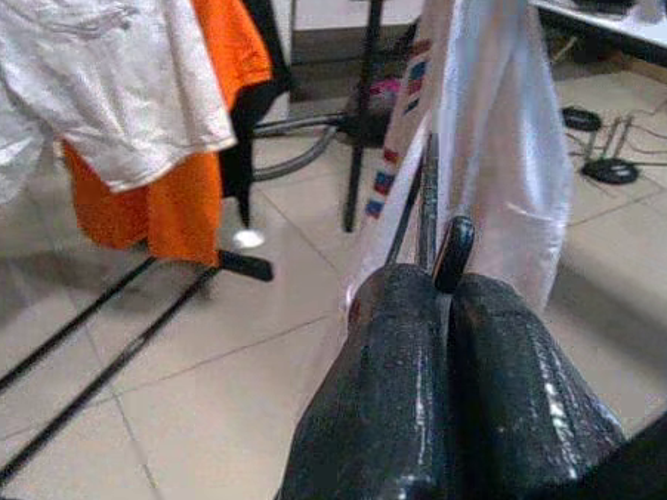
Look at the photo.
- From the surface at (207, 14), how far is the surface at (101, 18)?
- 5.7 inches.
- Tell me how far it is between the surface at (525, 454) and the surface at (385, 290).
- 1.2 inches.
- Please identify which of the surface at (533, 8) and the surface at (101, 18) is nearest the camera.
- The surface at (533, 8).
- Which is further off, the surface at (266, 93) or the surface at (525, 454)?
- The surface at (266, 93).
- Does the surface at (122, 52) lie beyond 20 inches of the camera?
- Yep.
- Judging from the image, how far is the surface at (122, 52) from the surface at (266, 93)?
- 9.9 inches.
